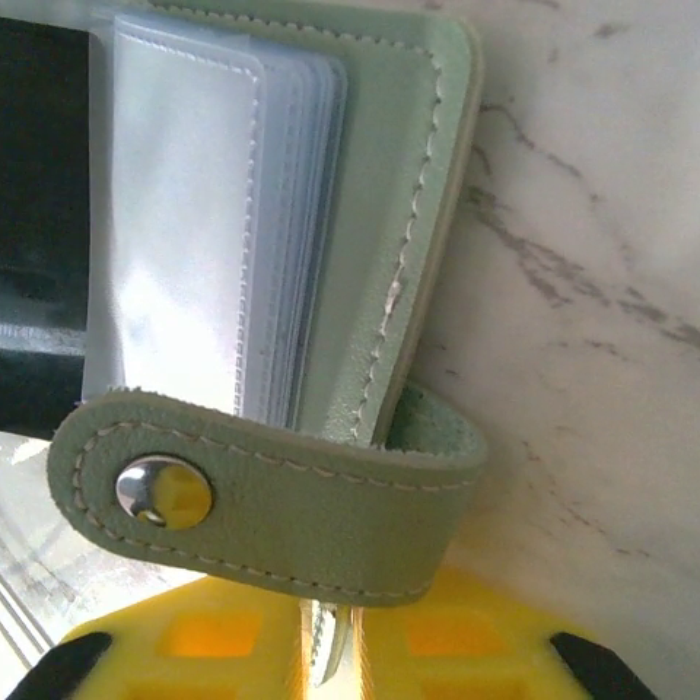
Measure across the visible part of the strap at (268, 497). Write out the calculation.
Actual size ≈ 4.3 cm
Edges: (56, 501), (467, 495)
Size in the image = √((467 − 56)² + (501 − 495)²) = 411 px
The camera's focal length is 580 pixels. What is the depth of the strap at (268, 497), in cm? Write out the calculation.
Distance = focal length × actual size ÷ size in the image = 580 × 4.3 ÷ 411 = 6.1 cm
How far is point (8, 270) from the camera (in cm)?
11.1
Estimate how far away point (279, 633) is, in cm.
6.7
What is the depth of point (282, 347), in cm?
7.9
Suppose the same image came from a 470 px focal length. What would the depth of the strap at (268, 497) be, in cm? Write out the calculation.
Distance = focal length × actual size ÷ size in the image = 470 × 4.3 ÷ 411 = 4.9 cm
